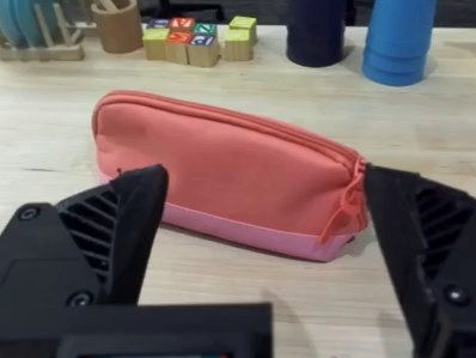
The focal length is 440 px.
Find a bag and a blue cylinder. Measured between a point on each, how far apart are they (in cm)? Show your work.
Bag: at (264, 183), depth ≈ 30.4 cm
Blue cylinder: at (406, 1), depth ≈ 45.9 cm
Offset across the image ≈ 23.0 cm
Depth offset = 45.9 - 30.4 = 15.5 cm
Total distance = √(offset across the image² + depth offset²) = √(23.0² + 15.5²) = 27.7 cm
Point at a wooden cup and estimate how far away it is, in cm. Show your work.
Position in the image: (119, 23)
Opposite edges: (97, 29), (140, 19)
Size in the image = √((140 - 97)² + (29 - 19)²) = 44 px
True size ≈ 5.6 cm
Depth = focal length × true size / size in the image = 440 × 5.6 / 44 = 56.0 cm
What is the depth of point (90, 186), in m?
0.397
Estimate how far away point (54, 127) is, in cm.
46.3
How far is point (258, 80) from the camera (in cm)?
52.8
